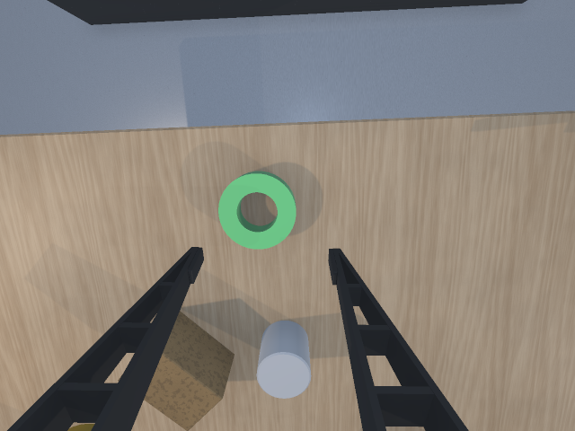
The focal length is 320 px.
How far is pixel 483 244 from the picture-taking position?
0.891ft

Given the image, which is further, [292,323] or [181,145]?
[292,323]

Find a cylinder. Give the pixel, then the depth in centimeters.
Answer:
(284, 360), 24.7 centimeters

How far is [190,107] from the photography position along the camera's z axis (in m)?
0.925

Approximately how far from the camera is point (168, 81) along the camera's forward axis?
910 mm

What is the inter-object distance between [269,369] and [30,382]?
250mm

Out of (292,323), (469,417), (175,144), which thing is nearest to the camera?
(175,144)

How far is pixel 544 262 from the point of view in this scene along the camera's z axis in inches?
10.81

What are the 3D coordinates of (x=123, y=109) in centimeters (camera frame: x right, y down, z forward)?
(-47.9, -31.1, 93.0)

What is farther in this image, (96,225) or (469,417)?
(469,417)

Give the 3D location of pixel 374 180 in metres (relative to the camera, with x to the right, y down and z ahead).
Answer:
(0.071, -0.028, 0.260)

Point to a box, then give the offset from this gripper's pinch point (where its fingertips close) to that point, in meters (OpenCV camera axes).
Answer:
(190, 373), offset (-0.066, 0.105, 0.109)

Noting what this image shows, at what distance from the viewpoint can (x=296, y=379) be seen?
0.824 feet

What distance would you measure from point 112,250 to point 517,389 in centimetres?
39.8

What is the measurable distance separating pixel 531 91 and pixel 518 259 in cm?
88.7

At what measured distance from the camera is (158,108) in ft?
3.043

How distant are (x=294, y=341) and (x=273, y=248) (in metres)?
0.079

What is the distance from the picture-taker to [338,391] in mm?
309

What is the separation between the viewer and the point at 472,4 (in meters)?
0.847
